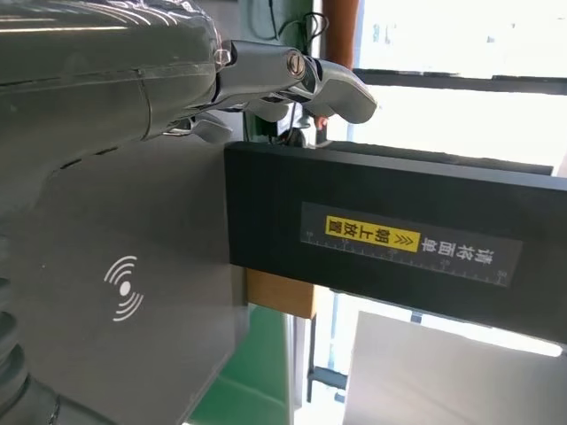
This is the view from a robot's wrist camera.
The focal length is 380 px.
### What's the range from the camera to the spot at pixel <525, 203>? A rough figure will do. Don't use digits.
Thirty-two centimetres

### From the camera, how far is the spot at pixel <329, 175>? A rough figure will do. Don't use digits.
Thirty-eight centimetres

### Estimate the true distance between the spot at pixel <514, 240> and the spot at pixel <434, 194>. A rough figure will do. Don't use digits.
Eight centimetres

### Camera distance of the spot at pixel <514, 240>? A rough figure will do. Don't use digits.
Thirty-four centimetres

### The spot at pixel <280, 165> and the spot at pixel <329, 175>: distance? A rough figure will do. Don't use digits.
Five centimetres

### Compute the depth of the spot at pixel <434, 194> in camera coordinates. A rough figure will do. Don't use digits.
Thirty-five centimetres

